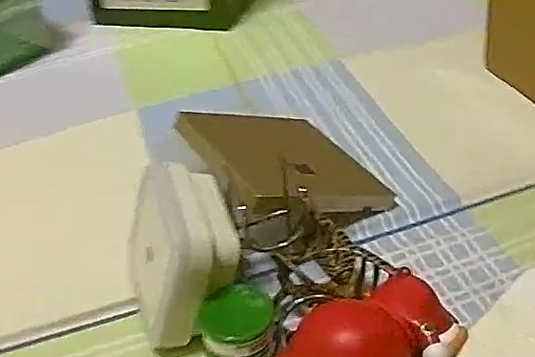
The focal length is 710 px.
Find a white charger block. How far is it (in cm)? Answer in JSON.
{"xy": [175, 254], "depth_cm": 26.5}
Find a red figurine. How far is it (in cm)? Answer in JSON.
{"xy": [357, 351], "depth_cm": 24.9}
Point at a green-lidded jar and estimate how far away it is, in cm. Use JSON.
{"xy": [237, 335], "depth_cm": 26.8}
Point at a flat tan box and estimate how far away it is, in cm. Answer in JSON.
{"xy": [285, 163], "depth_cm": 34.9}
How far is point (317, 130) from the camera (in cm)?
40.4
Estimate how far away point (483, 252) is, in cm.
34.1
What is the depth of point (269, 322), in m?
0.274
